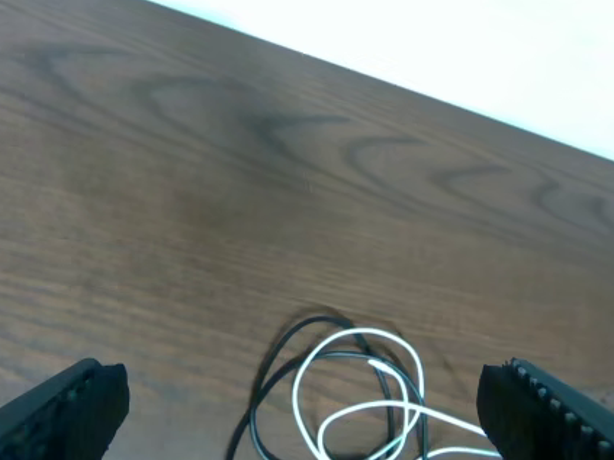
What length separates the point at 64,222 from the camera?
0.358 metres

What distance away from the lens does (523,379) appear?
0.295 feet

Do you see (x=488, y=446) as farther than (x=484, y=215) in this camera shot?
No

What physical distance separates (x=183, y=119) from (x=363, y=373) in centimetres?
27.3

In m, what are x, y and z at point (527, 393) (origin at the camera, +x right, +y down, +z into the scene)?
(0.041, 0.030, 0.087)

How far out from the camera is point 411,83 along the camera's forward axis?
1.724ft

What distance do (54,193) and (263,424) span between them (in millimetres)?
239

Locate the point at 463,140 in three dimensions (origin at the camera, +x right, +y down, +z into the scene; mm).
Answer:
(179, -103, 537)

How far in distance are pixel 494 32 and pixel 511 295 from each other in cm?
26.2

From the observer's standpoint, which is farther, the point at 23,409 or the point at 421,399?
the point at 421,399

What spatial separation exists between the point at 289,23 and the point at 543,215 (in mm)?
355

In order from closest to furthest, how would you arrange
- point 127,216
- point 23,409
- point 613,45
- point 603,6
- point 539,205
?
point 23,409 < point 127,216 < point 603,6 < point 613,45 < point 539,205

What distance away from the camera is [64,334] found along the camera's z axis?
334 millimetres

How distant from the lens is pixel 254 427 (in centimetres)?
35.5

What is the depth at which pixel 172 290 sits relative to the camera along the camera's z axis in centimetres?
36.9

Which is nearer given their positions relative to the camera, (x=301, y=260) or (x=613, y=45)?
(x=301, y=260)

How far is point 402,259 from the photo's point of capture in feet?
1.490

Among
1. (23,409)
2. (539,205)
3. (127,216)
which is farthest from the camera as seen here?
(539,205)

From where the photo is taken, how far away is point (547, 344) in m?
0.483

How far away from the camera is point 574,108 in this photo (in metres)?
0.537

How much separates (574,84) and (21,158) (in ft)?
1.766

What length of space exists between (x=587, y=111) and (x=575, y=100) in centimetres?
2.7

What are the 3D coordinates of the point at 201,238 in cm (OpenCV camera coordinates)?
(-8.8, 0.7, 39.1)
